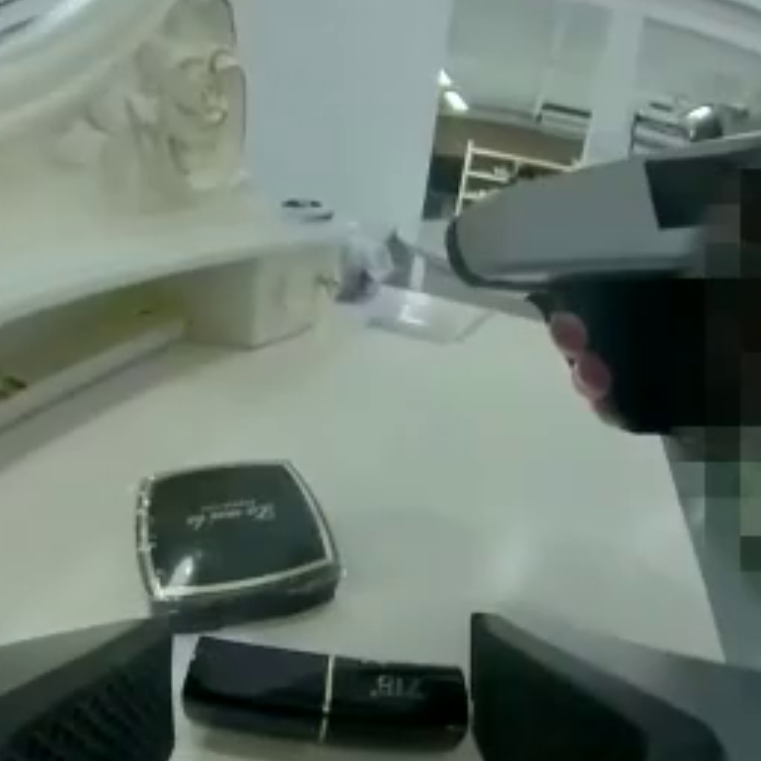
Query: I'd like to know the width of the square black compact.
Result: 66 mm.
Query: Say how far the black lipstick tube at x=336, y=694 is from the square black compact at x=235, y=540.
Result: 62 mm.
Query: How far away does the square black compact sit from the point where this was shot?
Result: 147 mm.
